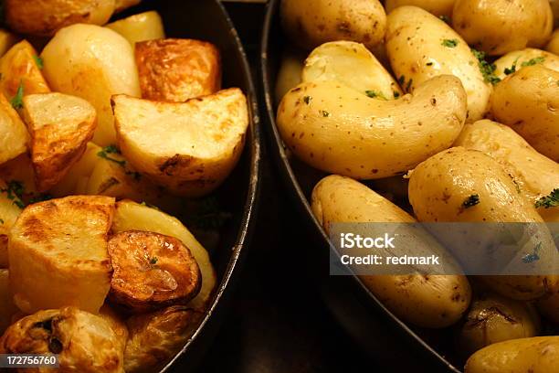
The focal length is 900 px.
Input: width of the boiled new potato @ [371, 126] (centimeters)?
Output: Approximately 3 cm.
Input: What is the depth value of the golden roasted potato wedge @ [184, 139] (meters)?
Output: 0.36 m from the camera.
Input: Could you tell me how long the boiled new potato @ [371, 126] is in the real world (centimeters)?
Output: Roughly 7 cm at its longest.
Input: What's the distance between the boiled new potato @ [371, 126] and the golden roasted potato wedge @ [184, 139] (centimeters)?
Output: Just about 7 cm.
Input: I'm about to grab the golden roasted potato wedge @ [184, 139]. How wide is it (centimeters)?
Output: Around 4 cm across.
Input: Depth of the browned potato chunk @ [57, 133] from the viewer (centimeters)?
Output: Maybe 34 cm.
